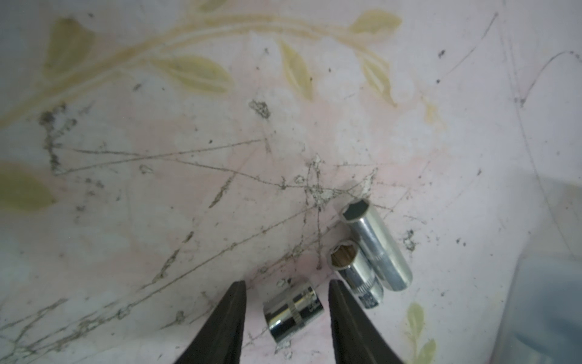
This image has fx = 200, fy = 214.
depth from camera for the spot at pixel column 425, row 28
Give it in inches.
4.2

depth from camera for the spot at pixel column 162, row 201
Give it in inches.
3.4

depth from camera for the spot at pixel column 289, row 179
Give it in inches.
3.9

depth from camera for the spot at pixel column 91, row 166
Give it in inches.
3.1

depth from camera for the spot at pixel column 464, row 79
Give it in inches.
4.6

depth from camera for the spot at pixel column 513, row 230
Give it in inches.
5.7

